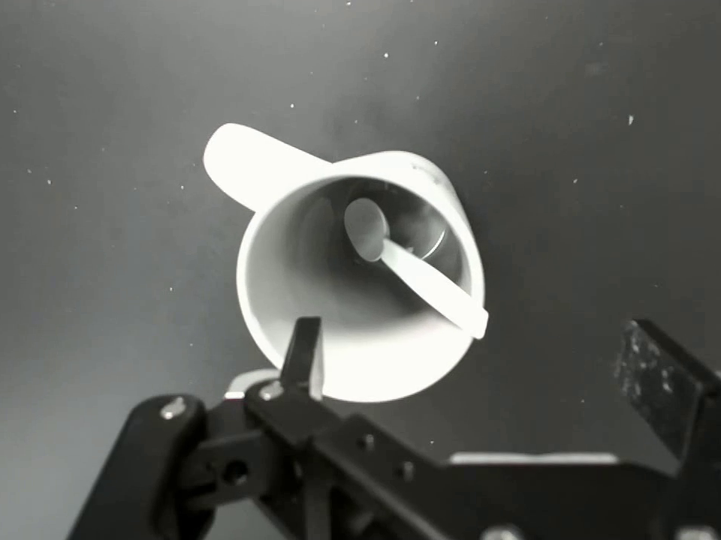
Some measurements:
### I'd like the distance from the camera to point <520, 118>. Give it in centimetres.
around 28.4 centimetres

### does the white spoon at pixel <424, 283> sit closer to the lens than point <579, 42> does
yes

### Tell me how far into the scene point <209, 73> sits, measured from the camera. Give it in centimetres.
around 30.2 centimetres

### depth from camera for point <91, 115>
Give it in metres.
around 0.321 metres

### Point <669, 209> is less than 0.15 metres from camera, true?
no

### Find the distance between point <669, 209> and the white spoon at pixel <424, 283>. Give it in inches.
around 6.4 inches

